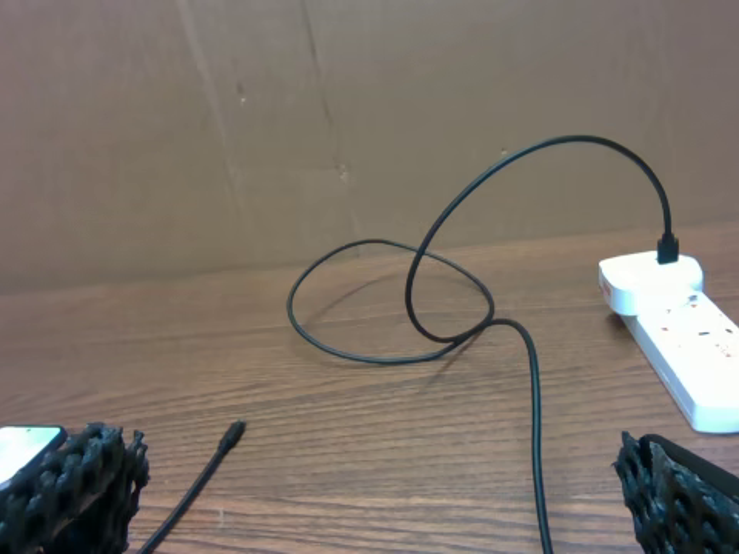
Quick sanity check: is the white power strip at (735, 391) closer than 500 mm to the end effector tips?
Yes
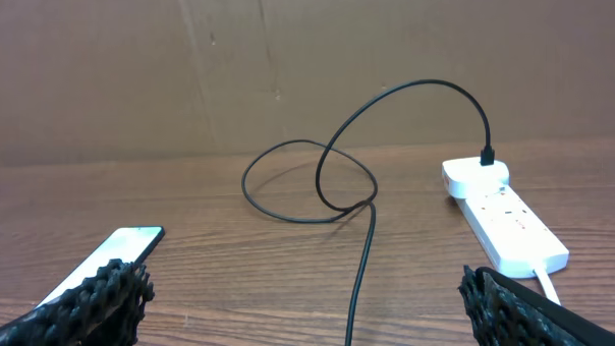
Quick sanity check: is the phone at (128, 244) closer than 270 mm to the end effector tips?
No
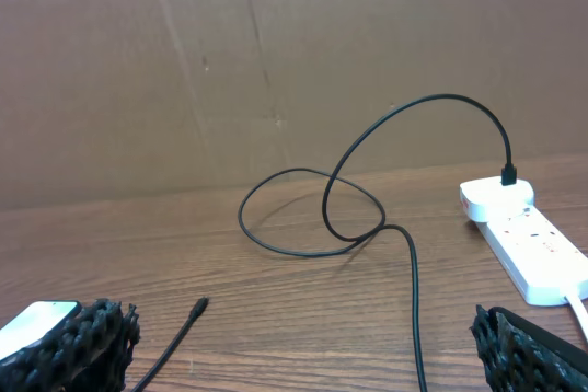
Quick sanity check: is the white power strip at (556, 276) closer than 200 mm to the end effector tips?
No
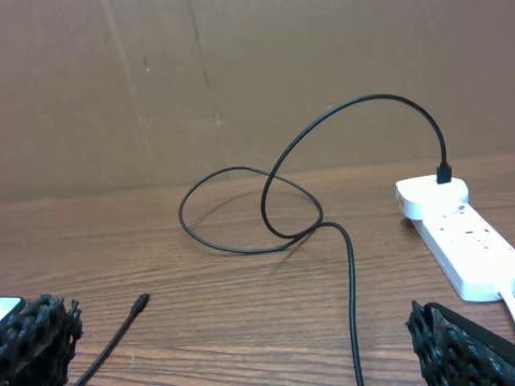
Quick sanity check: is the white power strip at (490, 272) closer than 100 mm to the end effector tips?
No
